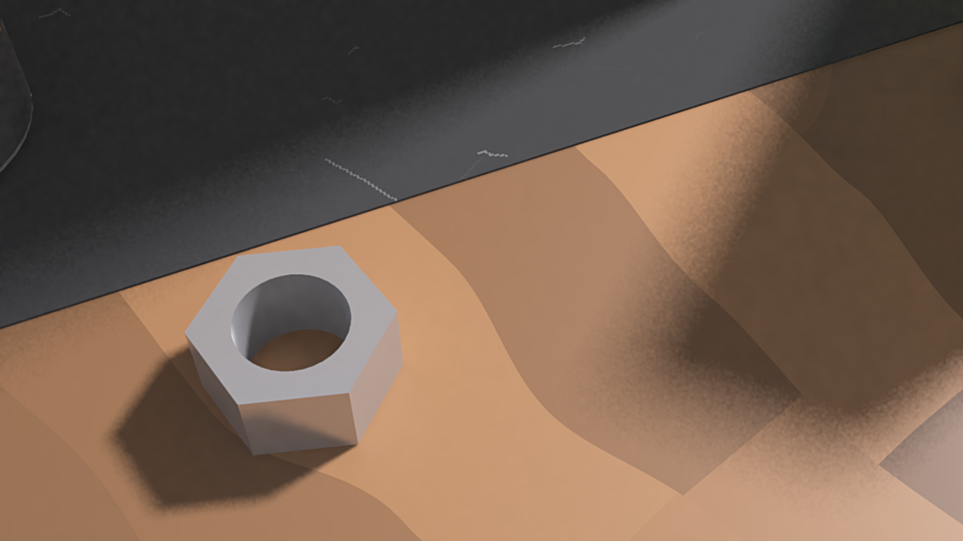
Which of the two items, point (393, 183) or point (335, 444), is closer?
point (335, 444)

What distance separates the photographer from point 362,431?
0.754ft

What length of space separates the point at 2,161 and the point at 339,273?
0.08m

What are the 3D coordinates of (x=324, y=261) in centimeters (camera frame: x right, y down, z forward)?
(-2.8, -0.2, 23.4)

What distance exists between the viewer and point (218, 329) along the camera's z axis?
22.5 cm

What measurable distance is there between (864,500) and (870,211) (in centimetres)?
6.6

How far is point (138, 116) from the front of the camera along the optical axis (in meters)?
0.28

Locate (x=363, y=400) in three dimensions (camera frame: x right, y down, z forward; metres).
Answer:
(-0.020, 0.023, 0.225)

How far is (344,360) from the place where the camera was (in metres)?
0.22

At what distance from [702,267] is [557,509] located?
2.37 inches

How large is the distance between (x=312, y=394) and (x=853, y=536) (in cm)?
9.4

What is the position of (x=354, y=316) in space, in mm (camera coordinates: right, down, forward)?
(-22, 8, 226)

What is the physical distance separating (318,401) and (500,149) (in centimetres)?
7.9

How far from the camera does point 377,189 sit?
26.7cm

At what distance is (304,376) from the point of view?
219mm

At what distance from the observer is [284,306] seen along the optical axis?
0.785 ft

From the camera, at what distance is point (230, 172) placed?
27.0cm

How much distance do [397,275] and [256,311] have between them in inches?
1.23

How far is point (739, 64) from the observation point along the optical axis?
28.8 centimetres

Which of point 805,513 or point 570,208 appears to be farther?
point 570,208

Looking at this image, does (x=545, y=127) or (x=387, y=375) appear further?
(x=545, y=127)
